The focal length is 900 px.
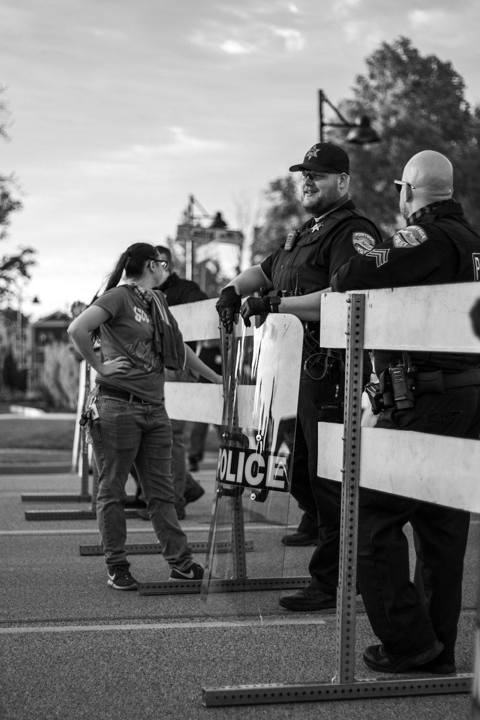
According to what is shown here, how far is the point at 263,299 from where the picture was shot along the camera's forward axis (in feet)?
13.6

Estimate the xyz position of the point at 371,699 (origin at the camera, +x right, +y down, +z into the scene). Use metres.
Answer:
(0.48, 1.24, 3.28)

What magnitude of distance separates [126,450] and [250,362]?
1.22 m

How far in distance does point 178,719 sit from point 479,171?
3803 cm

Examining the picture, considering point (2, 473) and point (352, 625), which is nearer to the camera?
point (352, 625)

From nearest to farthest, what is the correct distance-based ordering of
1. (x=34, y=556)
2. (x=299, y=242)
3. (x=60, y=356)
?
(x=299, y=242), (x=34, y=556), (x=60, y=356)

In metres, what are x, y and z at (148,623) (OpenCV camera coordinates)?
(-0.43, 1.25, 4.27)

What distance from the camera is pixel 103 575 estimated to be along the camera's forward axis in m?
5.33

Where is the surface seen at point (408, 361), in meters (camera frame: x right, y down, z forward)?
(0.67, 0.00, 3.59)

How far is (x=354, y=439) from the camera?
11.1 ft

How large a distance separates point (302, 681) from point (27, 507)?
16.9ft

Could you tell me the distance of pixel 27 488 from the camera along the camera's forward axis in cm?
999

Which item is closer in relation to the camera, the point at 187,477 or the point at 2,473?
the point at 187,477

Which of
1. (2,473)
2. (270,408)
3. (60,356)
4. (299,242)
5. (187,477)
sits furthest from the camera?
(60,356)

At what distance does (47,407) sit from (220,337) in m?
34.9

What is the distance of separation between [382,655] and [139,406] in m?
2.04

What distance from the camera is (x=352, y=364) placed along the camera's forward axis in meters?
3.37

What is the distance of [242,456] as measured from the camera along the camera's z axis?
4065 mm

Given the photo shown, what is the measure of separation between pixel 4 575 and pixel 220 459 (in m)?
1.81

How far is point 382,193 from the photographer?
38097 mm

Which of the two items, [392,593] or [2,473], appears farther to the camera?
[2,473]

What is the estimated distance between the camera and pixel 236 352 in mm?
4258

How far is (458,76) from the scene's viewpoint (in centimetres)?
4200
